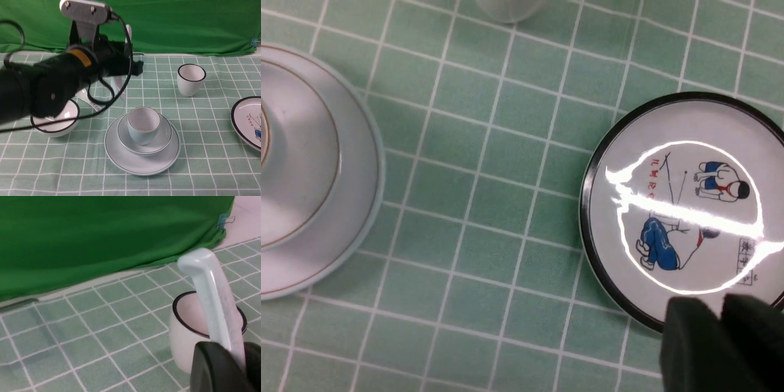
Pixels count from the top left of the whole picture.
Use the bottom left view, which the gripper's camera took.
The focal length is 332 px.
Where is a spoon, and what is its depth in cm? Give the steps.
Pixel: (212, 294)
Edge pixels: (192, 251), (245, 367)
Apparent size = √((245 - 192)² + (367 - 251)²) = 128 px
Real size ≈ 3.9 cm
Depth = focal length · real size / apparent size = 332 · 3.9 / 128 = 10.1 cm
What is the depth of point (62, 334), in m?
0.421
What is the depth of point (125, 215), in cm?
49.6
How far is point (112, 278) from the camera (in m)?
0.525
